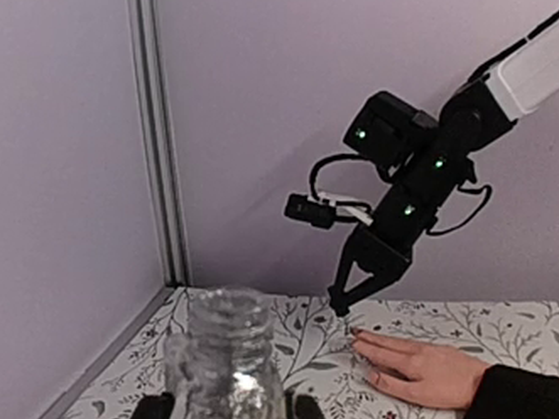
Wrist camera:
Is pixel (201, 401) nearer the camera than pixel (88, 103), or is it the reverse?
pixel (201, 401)
How far does pixel (233, 286) lie from the point of view of this shot? I need it in mm.
roughly 883 mm
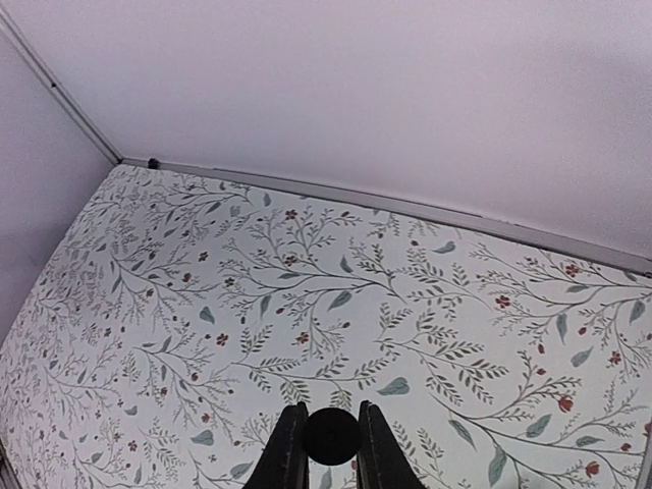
Is pixel (29, 322) nearer the camera than pixel (447, 338), or is it the reverse?
pixel (447, 338)
How far does pixel (575, 242) lie from the point of view of this shot? I need it in mm.
roughly 338 mm
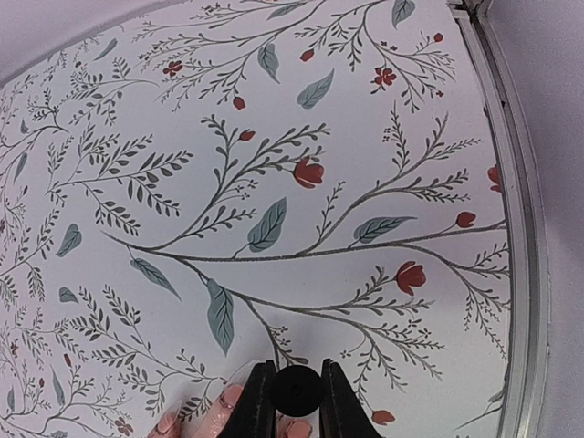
Is pixel (110, 137) nearer the camera than pixel (513, 216), or is it the reverse?
pixel (513, 216)
How far does pixel (327, 68) lie from the point of view of this shot? I need it in mm.
roughly 171 mm
